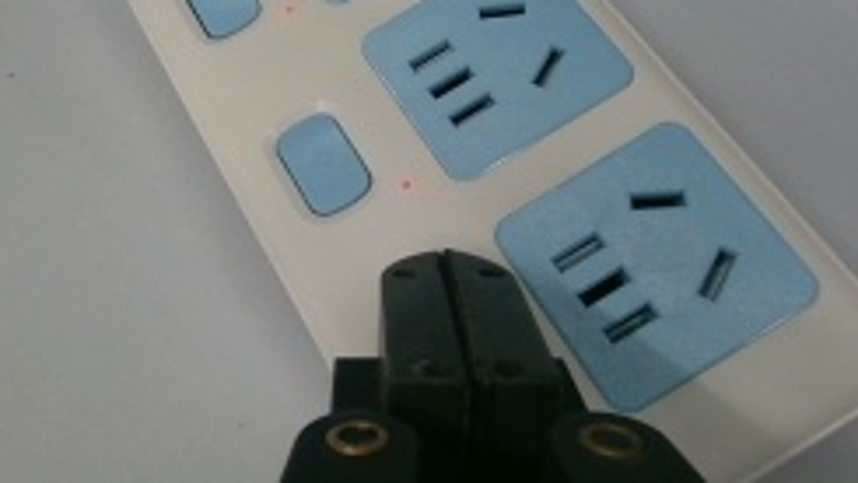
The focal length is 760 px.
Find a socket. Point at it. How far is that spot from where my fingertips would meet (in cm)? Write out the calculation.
Where the fingertips would meet: at (423, 303), depth ≈ 11.2 cm
Socket: at (656, 250), depth ≈ 11.0 cm
Forward = object depth - fingertip depth = 11.0 - 11.2 = -0.2 cm
Right of the fingertips ≈ 3.4 cm
Down from the fingertips ≈ -0.8 cm
Total distance = √(forward² + right² + down²) = √((-0.2)² + 3.4² + (-0.8)²) = 3.5 cm
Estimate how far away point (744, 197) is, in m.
0.110
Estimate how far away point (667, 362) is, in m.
0.105
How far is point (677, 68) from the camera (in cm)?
14.9
